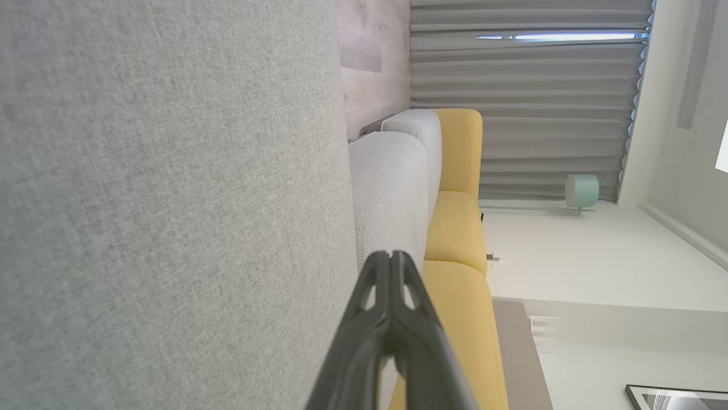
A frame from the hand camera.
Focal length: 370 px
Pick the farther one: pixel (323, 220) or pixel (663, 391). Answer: pixel (663, 391)
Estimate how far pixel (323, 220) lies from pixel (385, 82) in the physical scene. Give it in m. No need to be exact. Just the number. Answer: 2.2
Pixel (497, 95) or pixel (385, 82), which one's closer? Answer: pixel (385, 82)
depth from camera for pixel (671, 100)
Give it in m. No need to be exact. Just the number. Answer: 3.0
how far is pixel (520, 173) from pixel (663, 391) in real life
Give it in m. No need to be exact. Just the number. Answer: 2.3
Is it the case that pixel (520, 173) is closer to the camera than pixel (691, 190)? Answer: No
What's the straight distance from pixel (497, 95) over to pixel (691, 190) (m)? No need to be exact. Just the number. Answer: 1.8
